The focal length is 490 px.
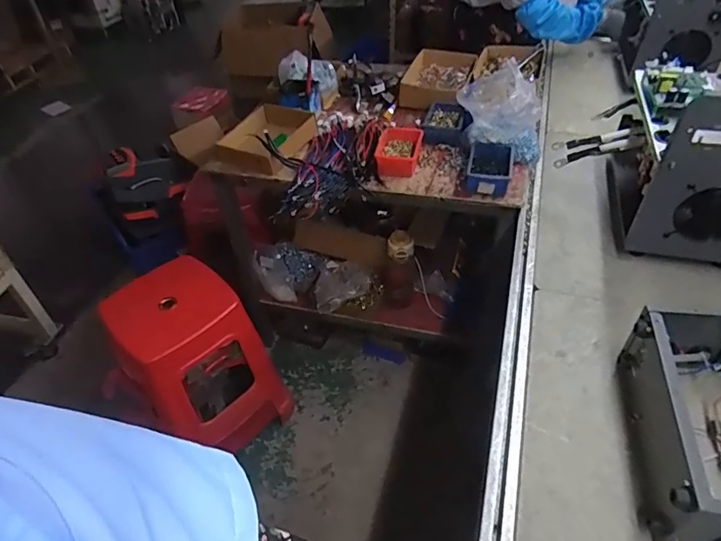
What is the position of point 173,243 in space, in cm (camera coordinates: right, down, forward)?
(-77.2, -11.2, 198.0)

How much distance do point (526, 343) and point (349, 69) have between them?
110.9cm

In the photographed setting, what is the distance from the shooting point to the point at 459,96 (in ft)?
3.831

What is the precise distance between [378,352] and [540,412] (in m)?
1.009

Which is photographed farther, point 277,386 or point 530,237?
point 277,386

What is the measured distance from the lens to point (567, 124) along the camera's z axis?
4.347ft

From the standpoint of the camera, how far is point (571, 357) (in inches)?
31.92

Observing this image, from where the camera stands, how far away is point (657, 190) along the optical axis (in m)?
0.857

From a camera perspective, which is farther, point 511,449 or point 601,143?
point 601,143

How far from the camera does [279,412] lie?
1.492 m

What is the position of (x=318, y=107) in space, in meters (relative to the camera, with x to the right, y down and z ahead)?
(-0.118, -0.455, 1.362)

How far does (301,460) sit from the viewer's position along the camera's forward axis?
4.831 ft

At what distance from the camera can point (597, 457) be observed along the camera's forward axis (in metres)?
0.681

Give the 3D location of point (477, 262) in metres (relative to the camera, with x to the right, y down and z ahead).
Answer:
(0.363, -0.025, 1.541)

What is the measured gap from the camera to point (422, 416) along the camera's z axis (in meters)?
1.411

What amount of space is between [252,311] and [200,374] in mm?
458

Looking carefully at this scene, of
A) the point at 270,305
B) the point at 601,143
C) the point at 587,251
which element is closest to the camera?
the point at 587,251

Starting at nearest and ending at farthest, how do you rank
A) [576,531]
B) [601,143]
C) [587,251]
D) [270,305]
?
[576,531], [587,251], [601,143], [270,305]

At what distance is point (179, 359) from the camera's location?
1140 millimetres

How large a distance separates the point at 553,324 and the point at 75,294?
1.831 meters

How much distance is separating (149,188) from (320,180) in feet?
3.647

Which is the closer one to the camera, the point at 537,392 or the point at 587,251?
the point at 537,392

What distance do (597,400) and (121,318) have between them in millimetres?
1040
